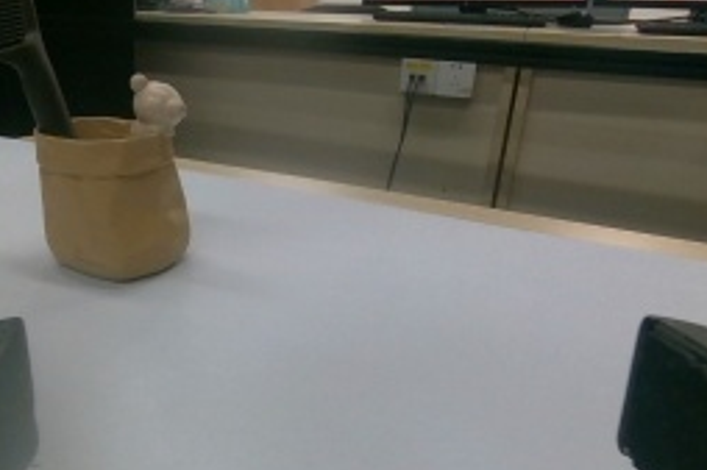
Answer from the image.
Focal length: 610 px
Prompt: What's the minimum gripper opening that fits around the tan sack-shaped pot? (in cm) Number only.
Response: 7.7

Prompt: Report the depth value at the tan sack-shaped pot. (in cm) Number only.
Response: 32.1

